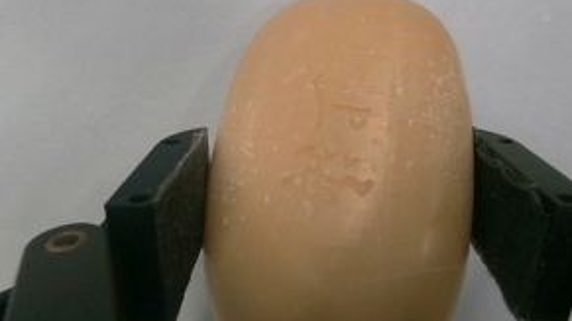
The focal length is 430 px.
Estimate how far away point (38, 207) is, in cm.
12.6
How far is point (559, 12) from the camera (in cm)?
13.3
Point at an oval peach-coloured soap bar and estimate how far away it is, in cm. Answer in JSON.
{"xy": [339, 215], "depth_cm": 8.0}
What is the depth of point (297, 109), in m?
0.087
